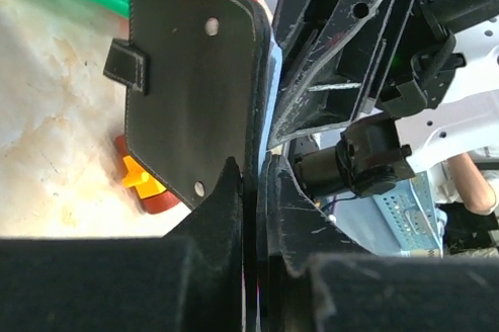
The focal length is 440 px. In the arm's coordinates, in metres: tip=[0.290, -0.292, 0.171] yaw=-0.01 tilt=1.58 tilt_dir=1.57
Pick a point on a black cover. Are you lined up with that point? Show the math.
Black cover: pixel (193, 128)
Where the gripper would land if lowered vertically: (192, 189)
Offset right in the image ≈ -0.018 m
Offset up in the image ≈ 0.011 m
Image right, in the arm's axes = (cos(yaw), sin(yaw)) = (cos(-0.01), sin(-0.01)) = (1.000, -0.010)
Image up, in the arm's axes = (-sin(yaw), cos(yaw)) = (0.010, 1.000)
Move = offset right × image right + offset up × image up = -0.018 × (1.000, -0.010) + 0.011 × (0.010, 1.000) = (-0.018, 0.011) m
Goal = tip + move = (0.290, -0.292) + (-0.018, 0.011) = (0.272, -0.281) m
Distance to move = √((-0.018)² + 0.011²) = 0.021 m
Lined up (within 0.02 m)? 0.021 ≥ 0.02, so no
